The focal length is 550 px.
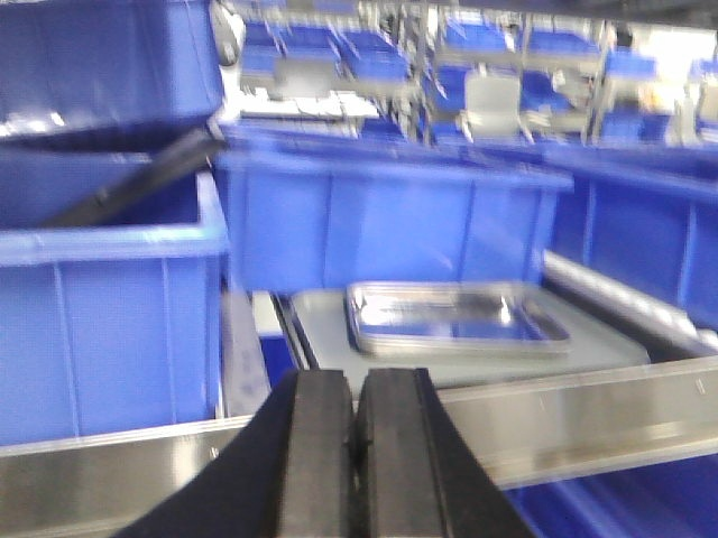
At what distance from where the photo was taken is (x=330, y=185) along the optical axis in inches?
26.54

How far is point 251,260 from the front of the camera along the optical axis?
68.7 cm

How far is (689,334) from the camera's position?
61.4 cm

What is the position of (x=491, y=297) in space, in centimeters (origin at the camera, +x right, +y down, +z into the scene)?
(19.4, 7.0, 74.2)

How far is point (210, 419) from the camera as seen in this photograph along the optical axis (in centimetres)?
45.0

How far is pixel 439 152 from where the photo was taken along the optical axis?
85.9 centimetres

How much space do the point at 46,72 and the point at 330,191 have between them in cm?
45.0

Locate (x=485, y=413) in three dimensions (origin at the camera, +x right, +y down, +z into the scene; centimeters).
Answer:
(11.6, 14.1, 46.7)

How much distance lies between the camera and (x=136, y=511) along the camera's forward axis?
0.42 metres

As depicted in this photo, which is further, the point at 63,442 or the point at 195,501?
the point at 63,442

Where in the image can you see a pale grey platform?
(606, 350)

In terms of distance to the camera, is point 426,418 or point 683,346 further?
point 683,346

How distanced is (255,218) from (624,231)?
1.785 feet

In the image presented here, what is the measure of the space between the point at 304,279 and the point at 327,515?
2.100 ft

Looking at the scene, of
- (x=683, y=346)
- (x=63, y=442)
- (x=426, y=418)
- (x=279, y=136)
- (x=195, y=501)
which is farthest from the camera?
(x=279, y=136)

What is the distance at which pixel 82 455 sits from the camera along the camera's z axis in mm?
398

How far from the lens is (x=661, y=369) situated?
0.53 meters

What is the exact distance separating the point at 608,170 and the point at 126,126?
0.72 meters
